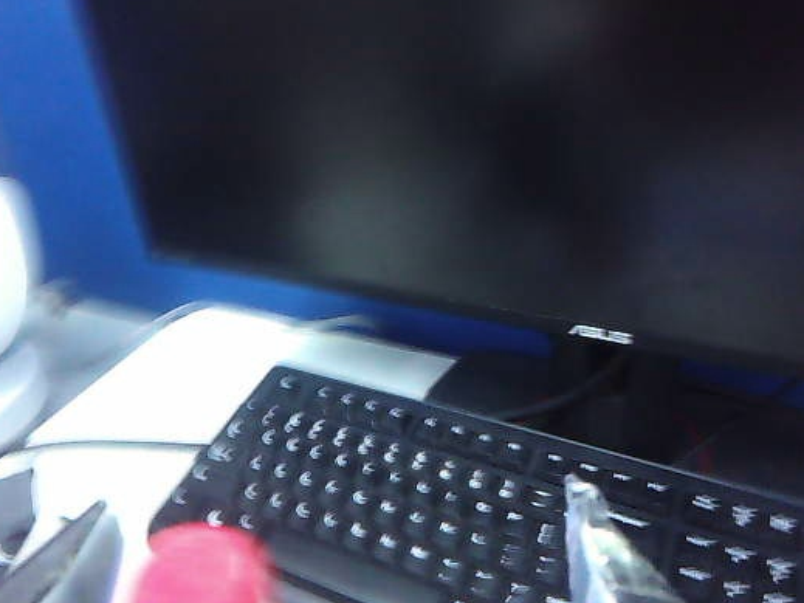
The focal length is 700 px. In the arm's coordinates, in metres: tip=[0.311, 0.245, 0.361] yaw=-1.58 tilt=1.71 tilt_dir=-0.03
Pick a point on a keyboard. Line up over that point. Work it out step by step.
Keyboard: at (446, 481)
Going straight down, the gripper lands: below the picture
Gap right in the picture ≈ 0.006 m
Gap up in the picture ≈ 0.245 m
Picture right, in the arm's axes = (cos(yaw), sin(yaw)) = (cos(-1.58), sin(-1.58)) = (-0.009, -1.000)
Picture up, in the arm's axes = (-sin(yaw), cos(yaw)) = (1.000, -0.009)
Move = gap right × picture right + gap up × picture up = 0.006 × (-0.009, -1.000) + 0.245 × (1.000, -0.009) = (0.245, -0.008) m
Target = tip + move = (0.311, 0.245) + (0.245, -0.008) = (0.556, 0.237) m
Length of the move = √(0.245² + (-0.008)²) = 0.245 m
Lined up already (within 0.02 m)? 0.245 ≥ 0.02, so no
